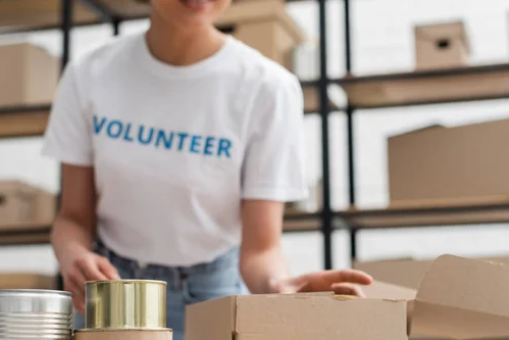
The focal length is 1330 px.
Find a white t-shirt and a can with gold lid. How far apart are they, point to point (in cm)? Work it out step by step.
White t-shirt: pixel (179, 144), depth: about 223.0 cm
Can with gold lid: pixel (125, 304), depth: about 148.7 cm
Offset in the image plane: about 21.4 cm
Depth offset = 223.0 - 148.7 = 74.3 cm
Distance = sqrt(offset in the image plane^2 + depth offset^2) = sqrt(21.4^2 + 74.3^2) = 77.3 cm
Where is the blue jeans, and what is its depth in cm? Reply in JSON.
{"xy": [180, 288], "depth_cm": 225.8}
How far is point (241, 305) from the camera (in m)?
1.605
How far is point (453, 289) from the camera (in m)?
1.612
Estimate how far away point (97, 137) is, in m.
2.241
